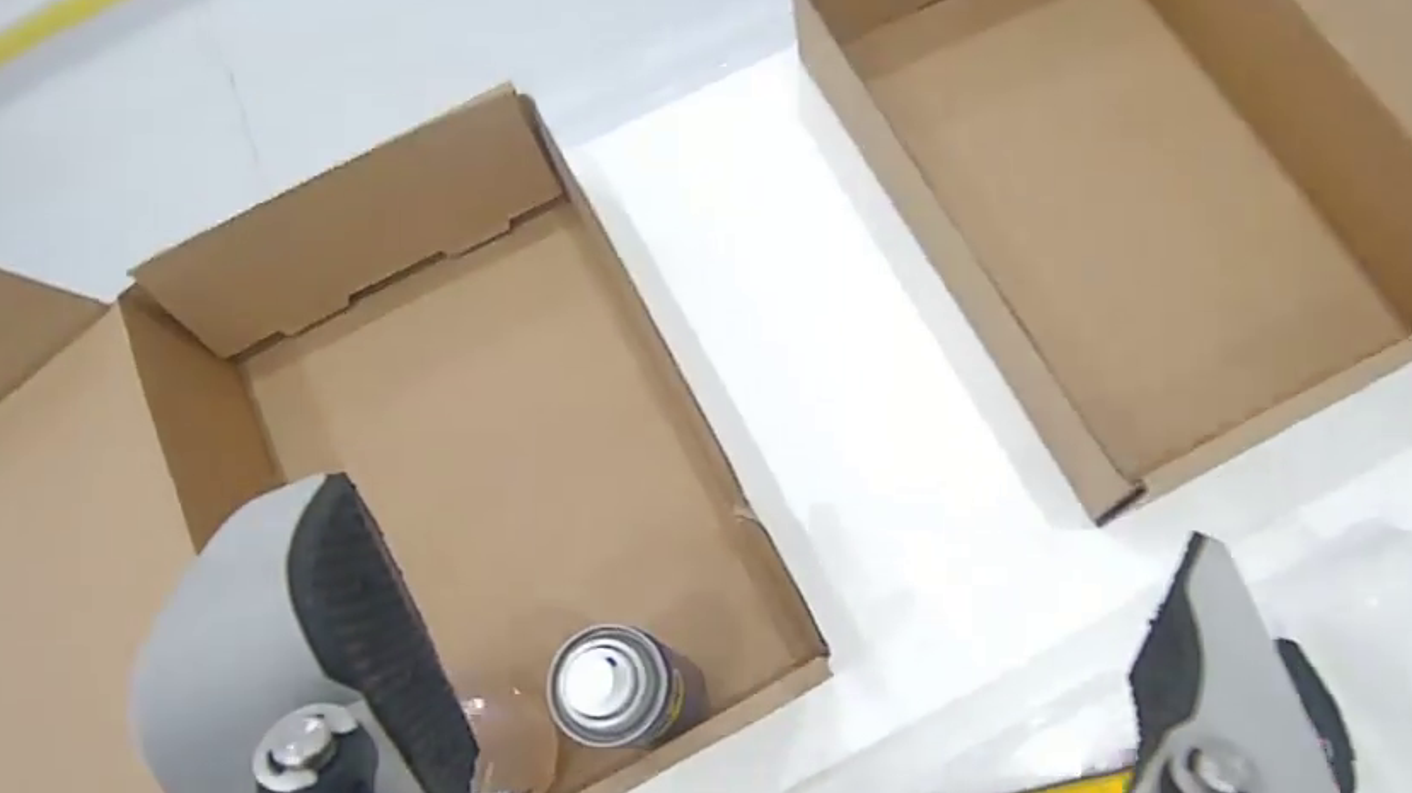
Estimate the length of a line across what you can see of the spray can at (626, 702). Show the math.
Physical size ~ 4.3 cm
Opposite edges: (626, 626), (626, 749)
Size in pixels = 749 - 626 = 123 px
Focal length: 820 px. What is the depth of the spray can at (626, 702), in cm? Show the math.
Depth = focal length * physical size / size in pixels = 820 * 4.3 / 123 = 28.7 cm
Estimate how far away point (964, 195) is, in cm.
44.2
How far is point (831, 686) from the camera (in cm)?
38.4
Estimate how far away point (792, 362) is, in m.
0.425
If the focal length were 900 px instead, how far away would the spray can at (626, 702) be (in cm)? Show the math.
Depth = focal length * physical size / size in pixels = 900 * 4.3 / 123 = 31.5 cm
